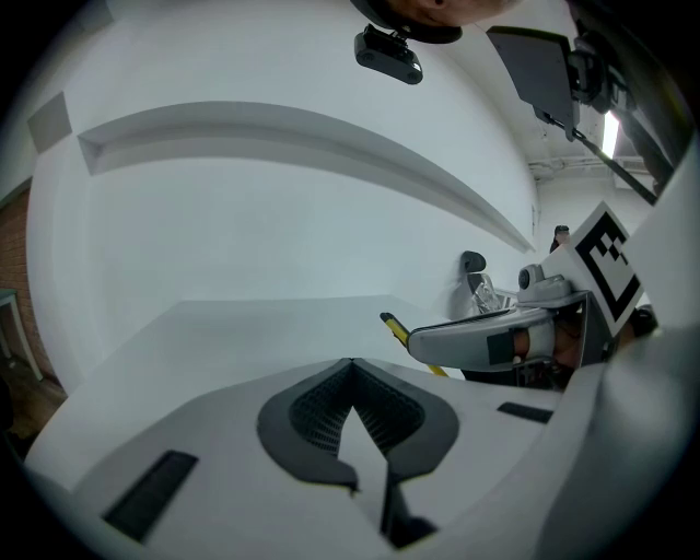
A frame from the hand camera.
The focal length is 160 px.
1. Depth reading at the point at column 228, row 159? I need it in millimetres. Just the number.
448
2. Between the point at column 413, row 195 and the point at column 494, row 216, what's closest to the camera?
point at column 413, row 195
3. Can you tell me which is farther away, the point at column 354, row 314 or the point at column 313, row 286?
point at column 313, row 286
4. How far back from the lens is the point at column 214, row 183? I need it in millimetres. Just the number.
450
